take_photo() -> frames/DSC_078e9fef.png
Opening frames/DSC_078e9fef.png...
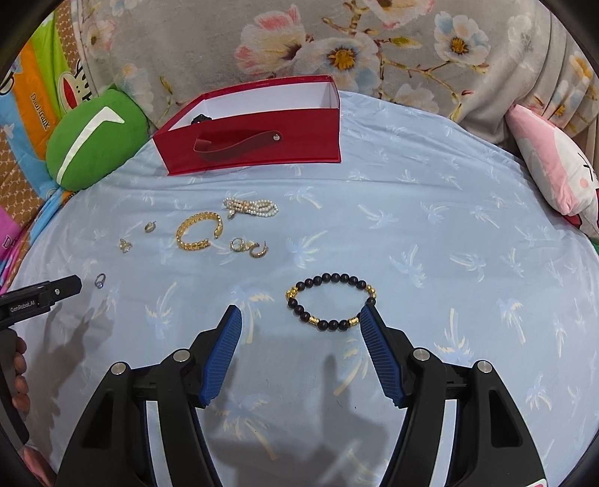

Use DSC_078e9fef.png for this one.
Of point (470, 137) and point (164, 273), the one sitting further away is point (470, 137).
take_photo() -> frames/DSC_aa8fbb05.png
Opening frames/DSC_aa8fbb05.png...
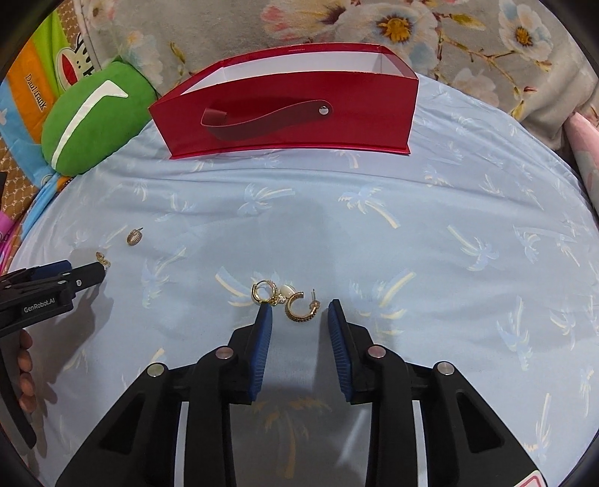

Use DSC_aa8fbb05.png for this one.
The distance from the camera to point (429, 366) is 4 in.
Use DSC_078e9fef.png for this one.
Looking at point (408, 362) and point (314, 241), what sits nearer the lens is point (408, 362).
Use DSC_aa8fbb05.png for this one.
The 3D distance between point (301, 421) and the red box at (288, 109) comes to 10 in.
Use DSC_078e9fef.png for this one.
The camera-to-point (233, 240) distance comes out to 9 in.
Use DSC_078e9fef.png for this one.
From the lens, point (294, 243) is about 9 in away.
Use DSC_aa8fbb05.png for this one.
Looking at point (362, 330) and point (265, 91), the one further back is point (265, 91).
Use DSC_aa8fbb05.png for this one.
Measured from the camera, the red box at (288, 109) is 8 in away.
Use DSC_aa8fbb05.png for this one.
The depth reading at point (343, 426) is 3 in.
